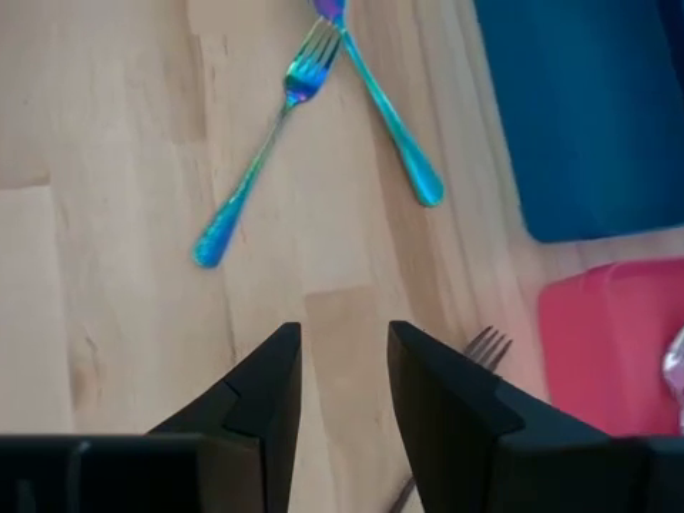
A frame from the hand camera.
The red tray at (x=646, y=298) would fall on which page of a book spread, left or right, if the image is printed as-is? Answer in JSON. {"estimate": "right"}
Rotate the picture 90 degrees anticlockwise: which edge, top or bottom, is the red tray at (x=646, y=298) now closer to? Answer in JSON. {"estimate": "top"}
